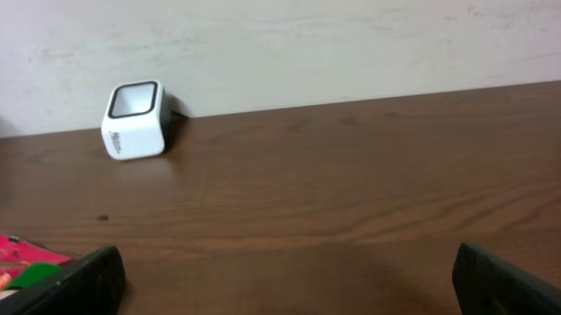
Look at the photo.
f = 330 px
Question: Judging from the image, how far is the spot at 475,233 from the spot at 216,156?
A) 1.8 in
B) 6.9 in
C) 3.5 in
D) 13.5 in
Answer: D

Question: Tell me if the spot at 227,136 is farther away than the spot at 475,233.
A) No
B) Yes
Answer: B

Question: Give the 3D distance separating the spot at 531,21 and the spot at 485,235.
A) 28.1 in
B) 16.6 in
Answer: B

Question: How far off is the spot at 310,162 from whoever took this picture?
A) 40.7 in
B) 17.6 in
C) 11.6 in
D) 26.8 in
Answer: B

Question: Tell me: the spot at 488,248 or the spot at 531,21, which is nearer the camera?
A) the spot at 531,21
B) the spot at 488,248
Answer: B

